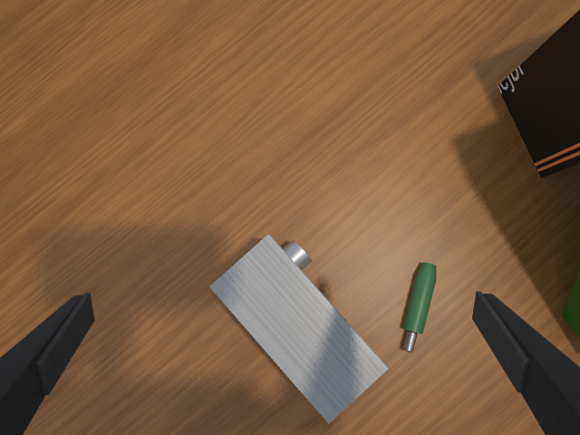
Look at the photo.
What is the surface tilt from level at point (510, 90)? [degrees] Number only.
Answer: 90
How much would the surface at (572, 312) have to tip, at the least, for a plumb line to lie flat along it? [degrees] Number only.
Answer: 0
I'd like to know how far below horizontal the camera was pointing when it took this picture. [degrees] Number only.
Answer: 84
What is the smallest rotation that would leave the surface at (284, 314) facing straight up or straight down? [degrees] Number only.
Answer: 0
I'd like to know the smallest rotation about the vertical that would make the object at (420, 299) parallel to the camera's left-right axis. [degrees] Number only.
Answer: 74
